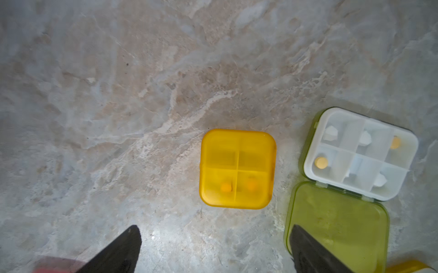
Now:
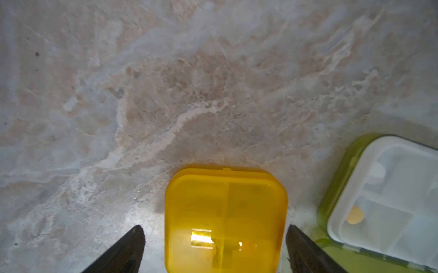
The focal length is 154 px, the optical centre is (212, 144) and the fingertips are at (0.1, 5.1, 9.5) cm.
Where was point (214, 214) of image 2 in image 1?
[230, 158]
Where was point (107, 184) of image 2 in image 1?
[160, 144]
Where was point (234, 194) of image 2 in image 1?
[243, 143]
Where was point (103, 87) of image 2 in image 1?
[163, 82]
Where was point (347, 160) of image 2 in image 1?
[313, 125]
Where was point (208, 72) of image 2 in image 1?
[226, 73]
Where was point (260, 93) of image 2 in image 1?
[257, 86]
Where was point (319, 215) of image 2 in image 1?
[300, 165]
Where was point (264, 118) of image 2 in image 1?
[260, 101]
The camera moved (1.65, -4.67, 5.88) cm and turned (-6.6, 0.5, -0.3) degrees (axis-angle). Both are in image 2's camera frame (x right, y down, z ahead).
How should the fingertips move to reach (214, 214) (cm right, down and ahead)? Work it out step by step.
Match in image 1: (230, 158)
Lens distortion: small
With the camera's turn undone = (230, 158) rotated by (6.6, -0.5, 0.3) degrees = (229, 140)
Disparity in y = 140 − 214 = -74 px
Pixels from centre = 140 − 144 = -4 px
Depth = (focal length × move down − pixels from centre × move ahead) ÷ disparity = (154 × (-4.67) − (-4) × 5.88) ÷ (-74) = (-719.18 − (-23.52)) ÷ (-74) = -695.66 ÷ (-74) = 9.4 cm
Right of the camera ≈ 0.1 cm
Down from the camera ≈ 4.0 cm
Offset = (right, down, depth) − fingertips = (0.1, 4.0, 9.4) − (0.1, 5.1, 9.5) = (0.0, -1.1, -0.1) cm
Would closing now pinch that exact spot? yes
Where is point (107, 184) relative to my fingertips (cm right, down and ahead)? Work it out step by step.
Match in image 1: (160, 144)
Lens distortion: small
With the camera's turn undone = (160, 144) rotated by (6.6, -0.5, 0.3) degrees = (158, 126)
Disparity in y = 126 − 184 = -58 px
Pixels from centre = 126 − 144 = -18 px
Depth = (focal length × move down − pixels from centre × move ahead) ÷ disparity = (154 × (-4.67) − (-18) × 5.88) ÷ (-58) = (-719.18 − (-105.84)) ÷ (-58) = -613.34 ÷ (-58) = 10.6 cm
Right of the camera ≈ -7.2 cm
Down from the camera ≈ 2.6 cm
Offset = (right, down, depth) − fingertips = (-7.2, 2.6, 10.6) − (0.1, 5.1, 9.5) = (-7.3, -2.5, 1.1) cm
Would closing now pinch that exact spot? no
